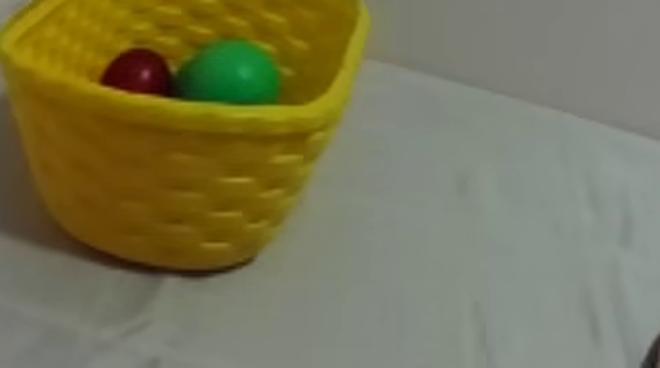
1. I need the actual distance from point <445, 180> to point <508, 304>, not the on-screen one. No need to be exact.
About 5 inches apart.
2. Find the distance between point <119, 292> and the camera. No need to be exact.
15 inches.
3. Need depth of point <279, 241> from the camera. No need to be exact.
17 inches, roughly.
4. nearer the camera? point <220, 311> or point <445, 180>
Closer: point <220, 311>
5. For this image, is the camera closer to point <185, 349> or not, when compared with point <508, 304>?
Yes
